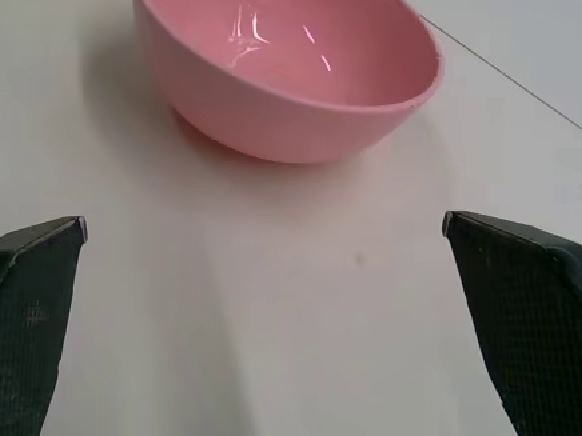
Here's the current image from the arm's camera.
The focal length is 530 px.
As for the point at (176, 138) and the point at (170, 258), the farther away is the point at (176, 138).
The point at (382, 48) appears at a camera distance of 24.9 cm.
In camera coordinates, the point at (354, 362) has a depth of 17.8 cm.
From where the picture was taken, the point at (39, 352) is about 7.6 cm away.
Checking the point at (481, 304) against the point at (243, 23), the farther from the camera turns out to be the point at (243, 23).
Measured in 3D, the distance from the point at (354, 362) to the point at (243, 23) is 16.7 cm.
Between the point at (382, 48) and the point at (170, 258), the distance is 14.4 cm.
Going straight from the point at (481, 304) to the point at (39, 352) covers 7.1 cm.
